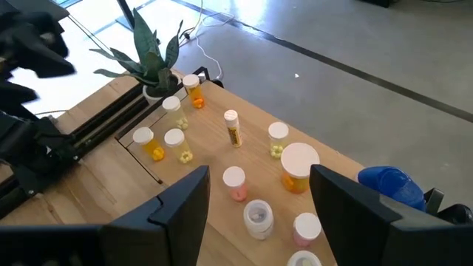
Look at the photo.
[request] Determine the left-right offset of the round white cap @ x=174, y=137 from the fingertips. Tell me briefly.
[reply] Close to 0.102 m to the left.
[request] Tell me how much farther the gripper must advance to line up with the round white cap @ x=174, y=137. Tell me briefly.
[reply] Estimated 0.212 m.
